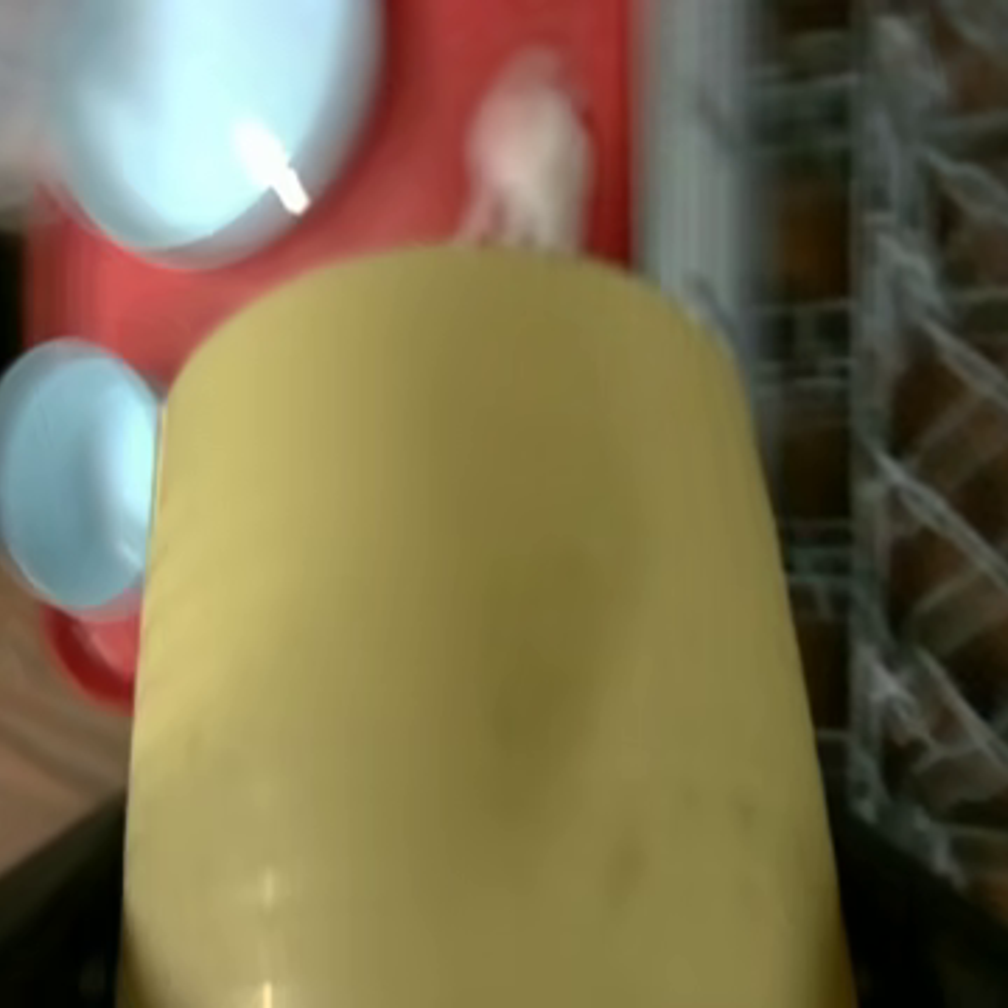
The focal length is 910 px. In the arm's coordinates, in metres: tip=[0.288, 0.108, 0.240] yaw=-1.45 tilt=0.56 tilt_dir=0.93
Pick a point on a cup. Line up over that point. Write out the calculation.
Cup: at (469, 617)
Where the gripper would land: (470, 835)
Offset right in the image ≈ 0.009 m
Offset up in the image ≈ 0.027 m
Image right, in the arm's axes = (cos(yaw), sin(yaw)) = (cos(-1.45), sin(-1.45)) = (0.121, -0.993)
Image up, in the arm's axes = (-sin(yaw), cos(yaw)) = (0.993, 0.121)
Move = offset right × image right + offset up × image up = 0.009 × (0.121, -0.993) + 0.027 × (0.993, 0.121) = (0.028, -0.006) m
Target = tip + move = (0.288, 0.108) + (0.028, -0.006) = (0.316, 0.102) m
Distance to move = √(0.028² + (-0.006)²) = 0.029 m
Lined up to begin with (within 0.02 m)? 0.029 ≥ 0.02, so no
